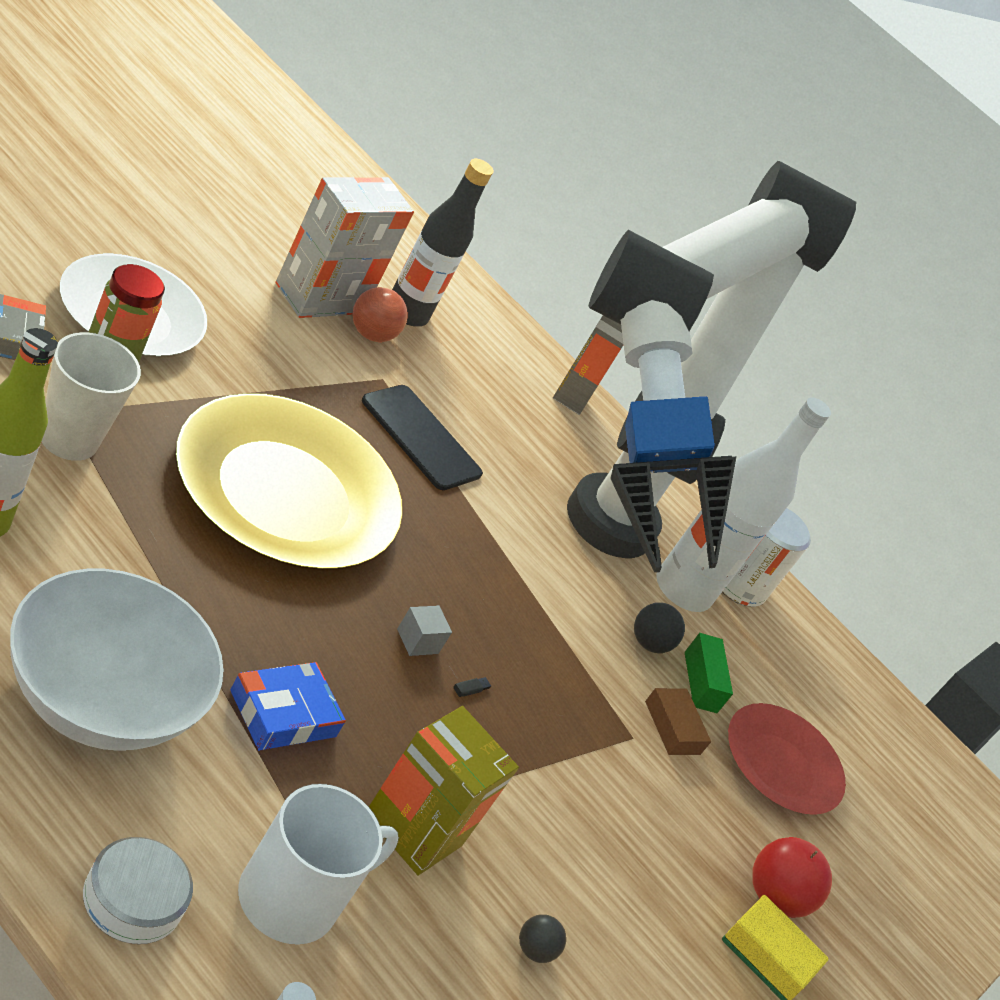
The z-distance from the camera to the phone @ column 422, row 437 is 2.01 metres.
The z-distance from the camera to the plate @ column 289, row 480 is 1.87 metres.
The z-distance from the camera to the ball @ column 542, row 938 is 1.54 metres.
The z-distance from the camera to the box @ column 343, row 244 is 2.03 metres.
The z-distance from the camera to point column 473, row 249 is 3.91 metres.
